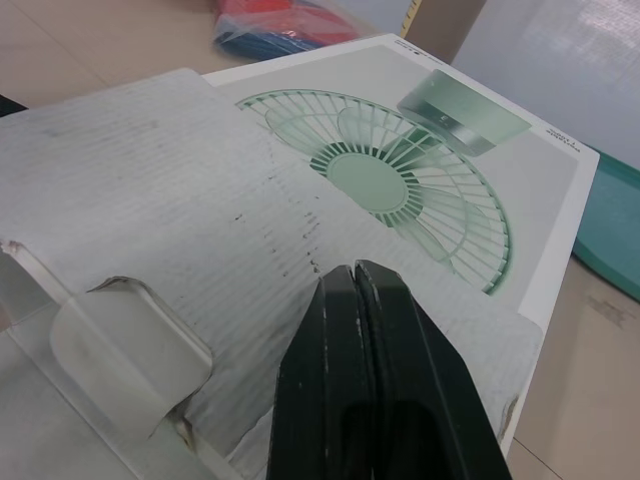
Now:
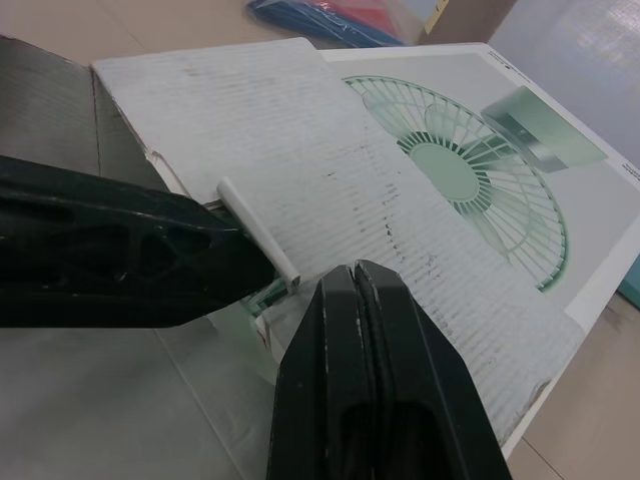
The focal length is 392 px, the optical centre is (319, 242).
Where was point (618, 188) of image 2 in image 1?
[559, 163]
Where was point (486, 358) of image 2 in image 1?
hidden
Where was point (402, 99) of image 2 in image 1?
[310, 109]
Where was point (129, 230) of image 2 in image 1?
moved
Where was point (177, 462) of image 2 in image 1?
out of view
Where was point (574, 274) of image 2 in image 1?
[515, 260]
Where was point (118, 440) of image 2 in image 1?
out of view
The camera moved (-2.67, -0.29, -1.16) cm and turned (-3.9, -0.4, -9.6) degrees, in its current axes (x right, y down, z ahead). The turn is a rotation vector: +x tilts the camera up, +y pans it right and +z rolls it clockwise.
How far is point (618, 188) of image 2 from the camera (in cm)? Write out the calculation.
In image 1: (559, 163)
Lens distortion: too large to triangulate
Estimated depth ≈ 18.0 cm
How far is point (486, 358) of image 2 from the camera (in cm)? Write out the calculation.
In image 1: hidden, so can't triangulate
Estimated depth ≈ 10.1 cm
